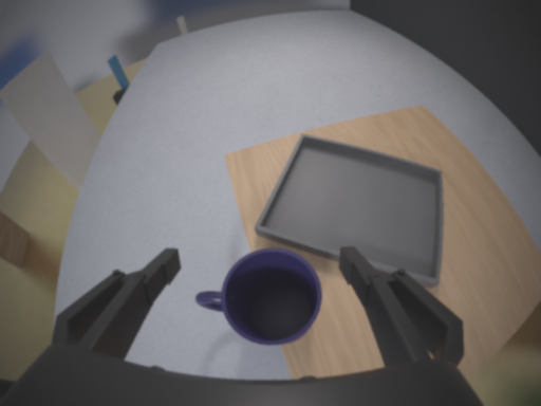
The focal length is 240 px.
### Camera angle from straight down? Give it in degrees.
34 deg.

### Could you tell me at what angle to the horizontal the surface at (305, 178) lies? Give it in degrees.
0 deg.

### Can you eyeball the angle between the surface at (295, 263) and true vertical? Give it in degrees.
1 deg.

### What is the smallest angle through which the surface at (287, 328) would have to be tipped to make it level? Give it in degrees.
0 deg.

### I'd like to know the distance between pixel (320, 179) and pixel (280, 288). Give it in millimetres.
160 millimeters.

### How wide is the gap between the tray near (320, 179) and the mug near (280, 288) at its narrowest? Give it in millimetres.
43 millimeters.

